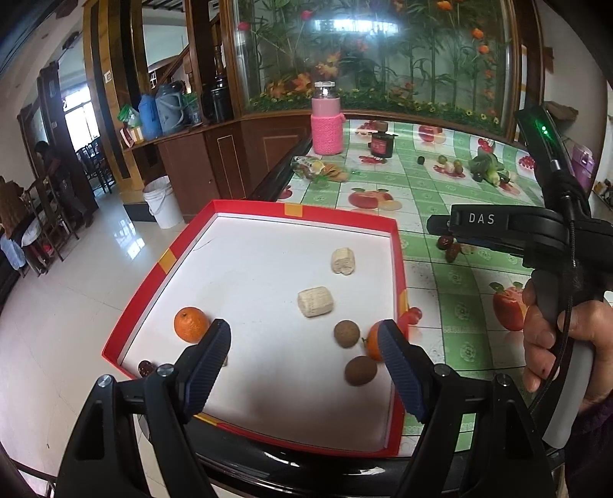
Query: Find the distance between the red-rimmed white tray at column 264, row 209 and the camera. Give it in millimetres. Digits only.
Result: 316
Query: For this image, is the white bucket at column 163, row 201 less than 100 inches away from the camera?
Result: Yes.
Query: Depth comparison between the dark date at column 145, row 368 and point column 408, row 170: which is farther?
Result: point column 408, row 170
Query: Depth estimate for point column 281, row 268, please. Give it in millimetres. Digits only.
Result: 260
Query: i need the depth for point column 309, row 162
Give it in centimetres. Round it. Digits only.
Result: 40
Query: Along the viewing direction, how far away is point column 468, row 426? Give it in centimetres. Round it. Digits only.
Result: 12
